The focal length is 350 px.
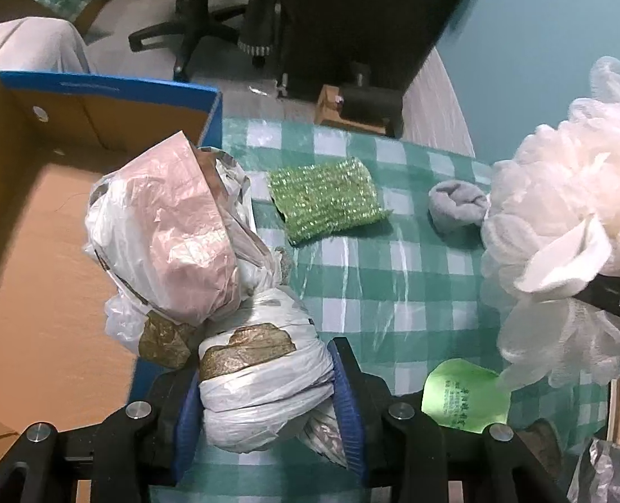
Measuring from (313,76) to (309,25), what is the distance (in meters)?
0.259

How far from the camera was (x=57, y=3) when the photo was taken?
831mm

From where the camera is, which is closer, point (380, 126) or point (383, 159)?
point (383, 159)

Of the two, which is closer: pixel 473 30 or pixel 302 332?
pixel 302 332

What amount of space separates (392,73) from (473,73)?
381 mm

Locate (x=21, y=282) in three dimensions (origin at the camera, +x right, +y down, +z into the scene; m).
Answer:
(-0.265, 0.028, 0.237)

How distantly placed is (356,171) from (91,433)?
32.8 centimetres

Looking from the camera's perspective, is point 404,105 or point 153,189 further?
point 404,105

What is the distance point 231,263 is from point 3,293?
304 mm

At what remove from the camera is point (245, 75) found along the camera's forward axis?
1.265 meters

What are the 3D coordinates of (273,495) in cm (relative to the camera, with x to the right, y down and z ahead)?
(-2.5, 20.8, 24.0)

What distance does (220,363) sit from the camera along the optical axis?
0.284 feet

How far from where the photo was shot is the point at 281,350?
0.091m

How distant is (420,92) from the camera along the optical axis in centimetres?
109.0

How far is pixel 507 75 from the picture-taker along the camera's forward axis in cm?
66.3

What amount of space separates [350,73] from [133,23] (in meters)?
1.107

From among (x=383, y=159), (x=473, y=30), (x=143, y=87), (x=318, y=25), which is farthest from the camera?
(x=318, y=25)

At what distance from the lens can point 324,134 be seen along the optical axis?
1.193ft

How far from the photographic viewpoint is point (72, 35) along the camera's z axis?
747 millimetres

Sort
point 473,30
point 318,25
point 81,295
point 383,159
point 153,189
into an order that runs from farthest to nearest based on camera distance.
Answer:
1. point 318,25
2. point 473,30
3. point 383,159
4. point 81,295
5. point 153,189

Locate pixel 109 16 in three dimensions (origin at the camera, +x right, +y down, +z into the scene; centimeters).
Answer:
(-98.1, -124.0, 125.0)

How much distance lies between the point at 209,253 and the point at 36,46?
1.077 meters

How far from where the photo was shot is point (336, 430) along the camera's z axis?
9.3 centimetres
